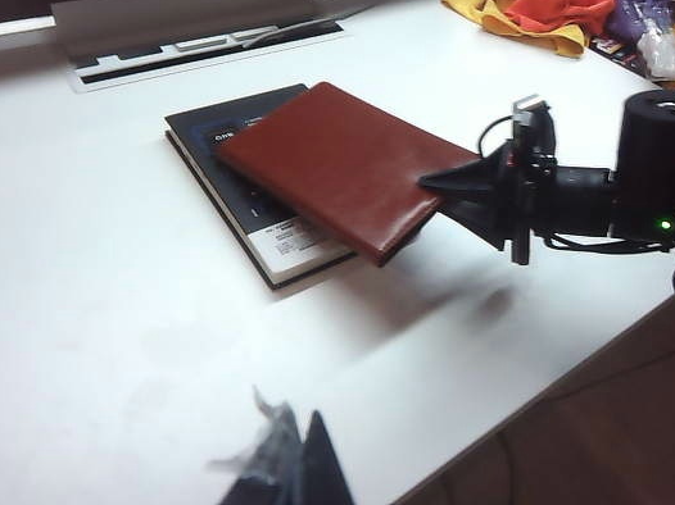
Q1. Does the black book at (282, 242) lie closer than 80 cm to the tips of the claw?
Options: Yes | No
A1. Yes

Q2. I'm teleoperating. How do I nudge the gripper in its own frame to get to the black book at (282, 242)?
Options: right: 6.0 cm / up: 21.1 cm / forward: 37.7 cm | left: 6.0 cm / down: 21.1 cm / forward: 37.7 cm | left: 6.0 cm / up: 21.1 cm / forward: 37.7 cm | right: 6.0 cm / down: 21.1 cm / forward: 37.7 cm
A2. left: 6.0 cm / down: 21.1 cm / forward: 37.7 cm

